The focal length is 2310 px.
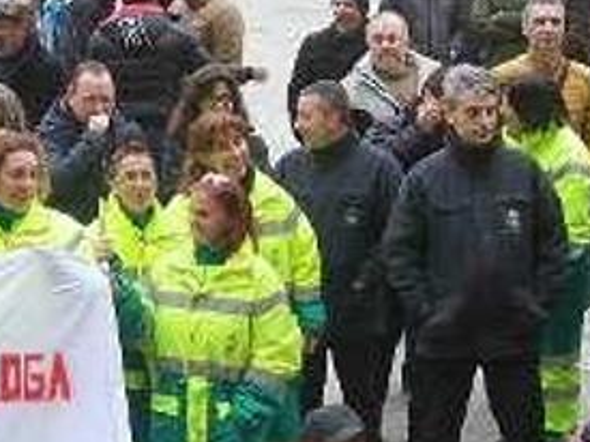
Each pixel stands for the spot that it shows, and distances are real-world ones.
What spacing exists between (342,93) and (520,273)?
101 centimetres

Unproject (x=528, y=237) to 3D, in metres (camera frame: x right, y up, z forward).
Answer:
(0.83, -0.06, 8.15)

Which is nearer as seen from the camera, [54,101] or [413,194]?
[413,194]

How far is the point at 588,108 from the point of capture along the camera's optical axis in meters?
10.6

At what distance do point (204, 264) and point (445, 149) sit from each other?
125 cm

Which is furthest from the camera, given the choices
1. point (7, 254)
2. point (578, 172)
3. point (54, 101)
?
point (54, 101)

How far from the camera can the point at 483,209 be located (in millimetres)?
8056

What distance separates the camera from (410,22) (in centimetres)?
1351

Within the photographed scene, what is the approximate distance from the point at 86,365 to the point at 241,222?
0.68m

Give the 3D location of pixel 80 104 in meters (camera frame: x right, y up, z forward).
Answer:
(-0.86, 0.47, 9.32)

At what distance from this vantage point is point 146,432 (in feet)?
25.0

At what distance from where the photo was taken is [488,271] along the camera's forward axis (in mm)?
8063

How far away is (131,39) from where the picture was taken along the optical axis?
35.0 feet

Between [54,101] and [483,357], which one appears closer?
[483,357]

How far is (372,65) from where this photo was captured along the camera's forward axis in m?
10.5

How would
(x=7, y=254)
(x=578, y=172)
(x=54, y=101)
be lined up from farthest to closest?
(x=54, y=101) → (x=578, y=172) → (x=7, y=254)

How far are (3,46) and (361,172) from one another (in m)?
3.36

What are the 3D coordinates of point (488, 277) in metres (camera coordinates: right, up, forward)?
(0.68, -0.20, 8.07)

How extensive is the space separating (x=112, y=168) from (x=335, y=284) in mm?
1007

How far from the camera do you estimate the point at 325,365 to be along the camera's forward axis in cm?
928

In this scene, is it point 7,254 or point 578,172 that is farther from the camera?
point 578,172

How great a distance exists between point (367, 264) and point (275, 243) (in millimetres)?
768

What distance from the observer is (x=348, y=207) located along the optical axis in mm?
8516
